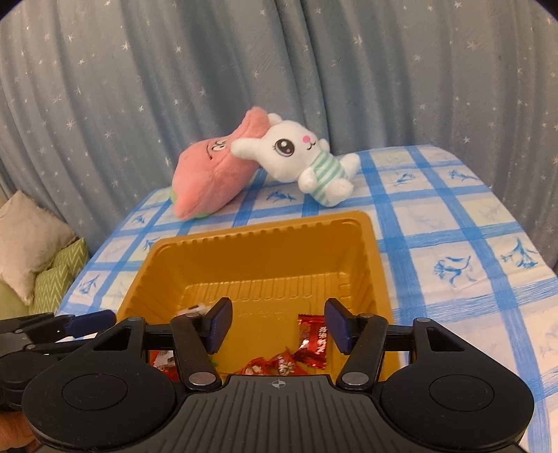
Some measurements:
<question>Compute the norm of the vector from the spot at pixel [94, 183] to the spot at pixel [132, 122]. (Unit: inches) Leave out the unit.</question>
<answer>11.3</answer>
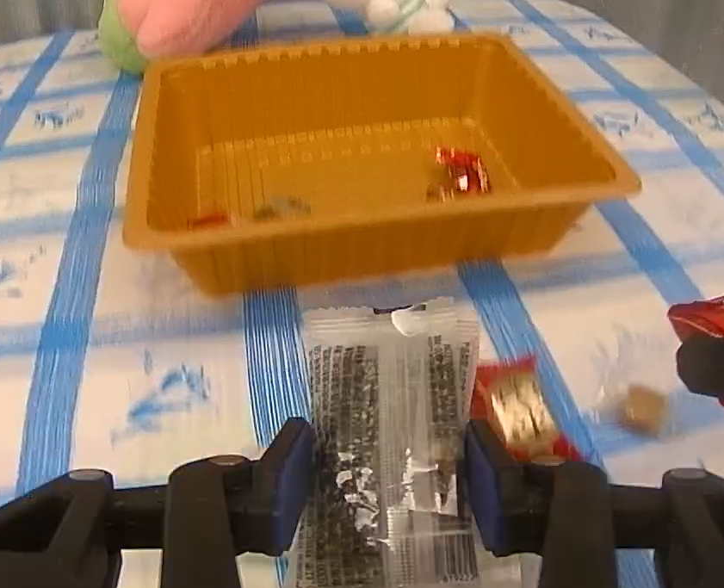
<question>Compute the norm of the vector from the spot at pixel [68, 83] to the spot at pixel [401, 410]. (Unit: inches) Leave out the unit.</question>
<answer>22.1</answer>
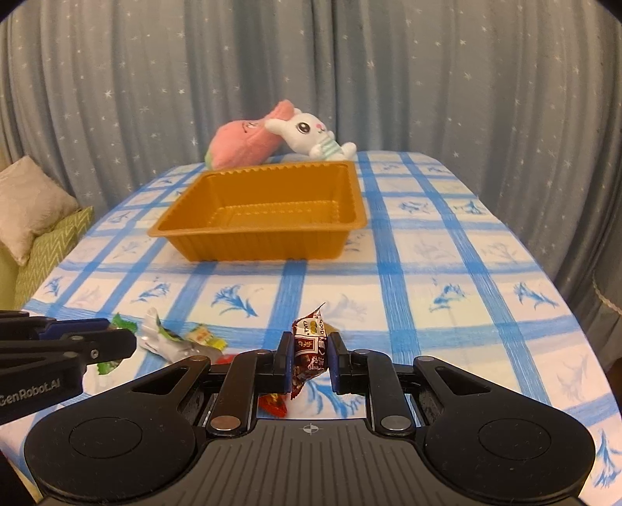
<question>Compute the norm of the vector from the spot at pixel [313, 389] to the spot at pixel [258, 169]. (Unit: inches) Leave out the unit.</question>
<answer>14.6</answer>
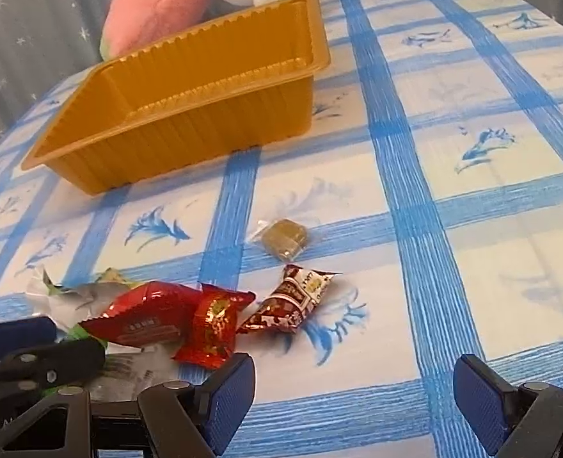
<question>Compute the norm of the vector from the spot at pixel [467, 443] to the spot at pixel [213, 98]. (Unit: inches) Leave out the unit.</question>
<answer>10.5</answer>
